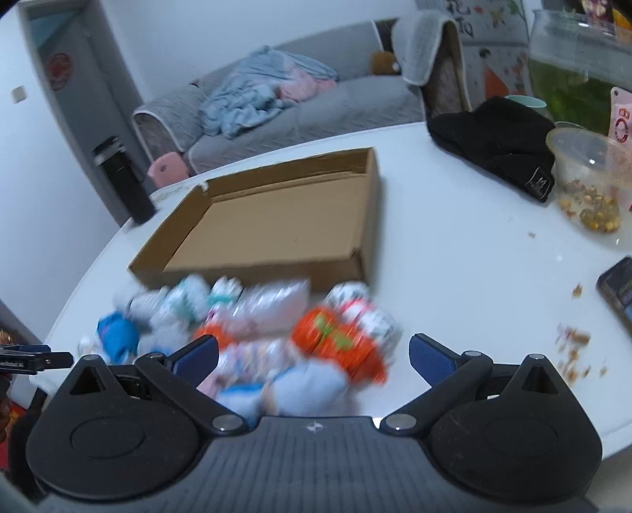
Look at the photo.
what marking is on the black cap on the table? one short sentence It has a small patch of white lettering near its edge.
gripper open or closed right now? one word Open
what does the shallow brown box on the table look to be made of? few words Brown cardboard
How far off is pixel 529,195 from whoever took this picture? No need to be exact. 0.29 m.
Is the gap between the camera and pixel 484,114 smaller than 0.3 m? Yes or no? No.
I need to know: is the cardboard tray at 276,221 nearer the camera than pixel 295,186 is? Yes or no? Yes.
